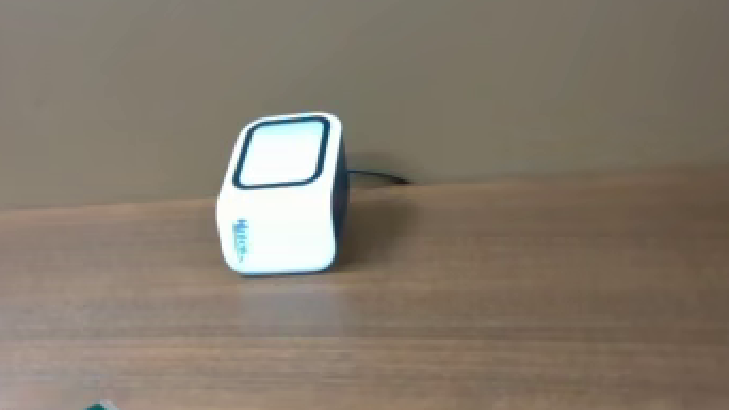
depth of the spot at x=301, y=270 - 52.7 cm
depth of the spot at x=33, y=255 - 63.2 cm
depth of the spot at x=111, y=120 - 67.5 cm
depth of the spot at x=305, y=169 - 53.4 cm
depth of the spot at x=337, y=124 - 56.9 cm
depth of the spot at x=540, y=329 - 42.7 cm
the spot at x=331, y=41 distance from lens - 60.4 cm
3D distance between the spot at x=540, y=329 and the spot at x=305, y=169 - 21.4 cm
